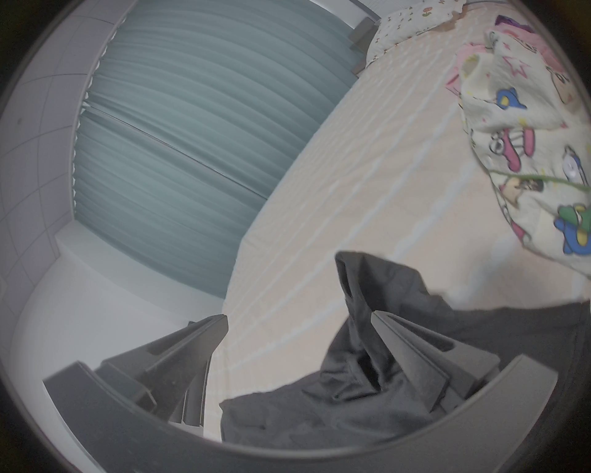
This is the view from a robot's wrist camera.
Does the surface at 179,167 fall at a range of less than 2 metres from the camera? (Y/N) Y
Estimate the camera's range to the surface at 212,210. That's 1.44 metres.
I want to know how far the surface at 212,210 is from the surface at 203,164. Close to 0.44 metres.
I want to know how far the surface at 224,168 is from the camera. Maybe 1.23 metres.
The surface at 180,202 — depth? Maybe 1.34 metres.
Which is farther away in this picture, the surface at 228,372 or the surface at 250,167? The surface at 250,167 lies farther out.
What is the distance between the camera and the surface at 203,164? Approximately 1.18 metres.
